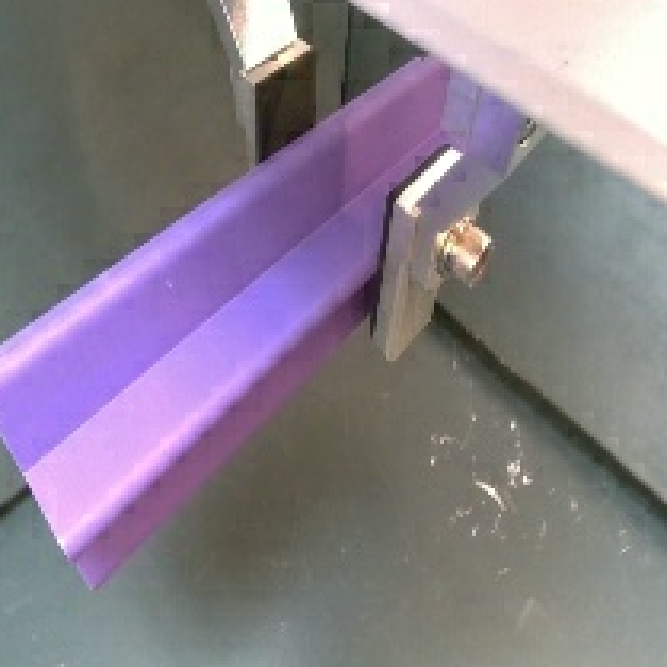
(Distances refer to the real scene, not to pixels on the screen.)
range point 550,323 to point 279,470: 12.8 cm
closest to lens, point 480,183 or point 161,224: point 480,183
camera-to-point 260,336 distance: 12.0 cm
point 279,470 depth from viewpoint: 21.1 cm
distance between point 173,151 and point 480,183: 15.1 cm
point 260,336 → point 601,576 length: 16.1 cm
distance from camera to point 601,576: 19.7 cm
